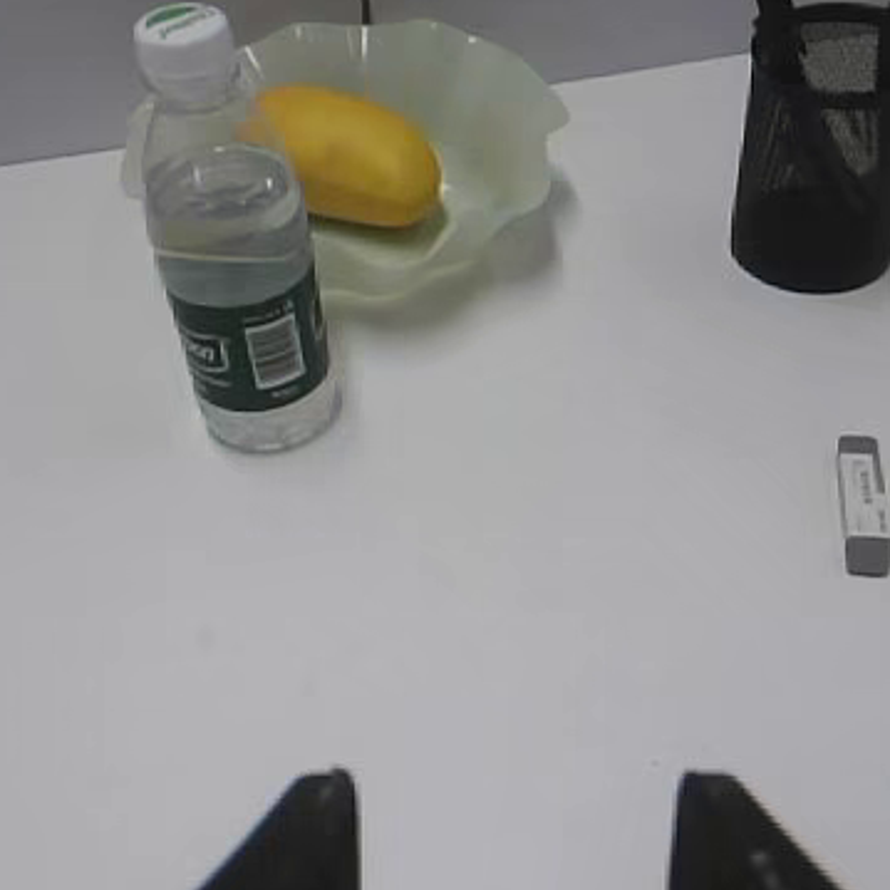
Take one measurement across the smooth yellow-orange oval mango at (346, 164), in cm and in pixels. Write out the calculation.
Real size ≈ 6.0 cm
Edge pixels: (336, 216), (360, 97)
Apparent size = sqrt((360 - 336)^2 + (216 - 97)^2) = 121 px
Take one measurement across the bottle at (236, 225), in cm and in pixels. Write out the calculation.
Real size ≈ 5.5 cm
Edge pixels: (152, 241), (305, 213)
Apparent size = sqrt((305 - 152)^2 + (241 - 213)^2) = 156 px
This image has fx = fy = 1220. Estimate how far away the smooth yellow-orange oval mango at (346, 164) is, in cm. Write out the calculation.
Distance from the camera = focal length * real size / apparent size = 1220 * 6.0 / 121 = 60.5 cm
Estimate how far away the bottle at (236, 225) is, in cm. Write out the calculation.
Distance from the camera = focal length * real size / apparent size = 1220 * 5.5 / 156 = 43.0 cm
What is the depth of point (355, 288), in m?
0.567
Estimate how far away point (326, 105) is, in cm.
59.5
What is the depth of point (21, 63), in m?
0.632
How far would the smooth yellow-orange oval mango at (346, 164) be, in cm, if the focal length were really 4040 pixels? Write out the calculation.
Distance from the camera = focal length * real size / apparent size = 4040 * 6.0 / 121 = 200.3 cm
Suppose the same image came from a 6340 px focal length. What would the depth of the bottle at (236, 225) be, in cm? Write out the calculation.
Distance from the camera = focal length * real size / apparent size = 6340 * 5.5 / 156 = 223.5 cm
